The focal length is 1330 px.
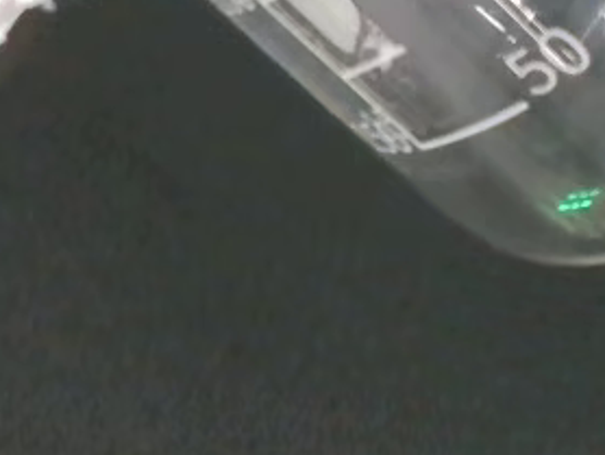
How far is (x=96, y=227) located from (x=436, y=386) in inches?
3.40

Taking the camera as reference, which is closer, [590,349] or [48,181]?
[48,181]

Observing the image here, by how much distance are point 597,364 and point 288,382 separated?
0.245 ft

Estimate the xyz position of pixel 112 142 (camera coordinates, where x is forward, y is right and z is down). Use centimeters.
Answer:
(26.5, -3.8, -1.7)

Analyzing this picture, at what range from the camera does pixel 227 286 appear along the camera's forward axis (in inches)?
11.01

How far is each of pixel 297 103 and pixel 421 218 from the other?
0.039 m

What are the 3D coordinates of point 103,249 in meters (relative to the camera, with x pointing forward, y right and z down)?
(0.269, -0.041, 0.004)

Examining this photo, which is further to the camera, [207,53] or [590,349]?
[590,349]

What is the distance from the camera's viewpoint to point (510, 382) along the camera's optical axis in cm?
30.7

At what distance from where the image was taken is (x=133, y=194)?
0.269 metres

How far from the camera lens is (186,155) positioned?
10.67 inches

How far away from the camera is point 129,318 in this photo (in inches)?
10.78

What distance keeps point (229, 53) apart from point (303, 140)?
0.025m

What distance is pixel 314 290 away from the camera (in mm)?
287

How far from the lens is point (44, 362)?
0.269 meters

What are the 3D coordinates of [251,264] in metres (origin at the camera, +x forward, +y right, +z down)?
(0.281, -0.011, 0.008)

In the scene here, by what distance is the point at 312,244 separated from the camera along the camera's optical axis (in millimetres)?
284

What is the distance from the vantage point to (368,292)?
29.1 centimetres

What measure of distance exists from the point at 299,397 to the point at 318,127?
5.9 cm

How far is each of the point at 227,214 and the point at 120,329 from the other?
0.033m
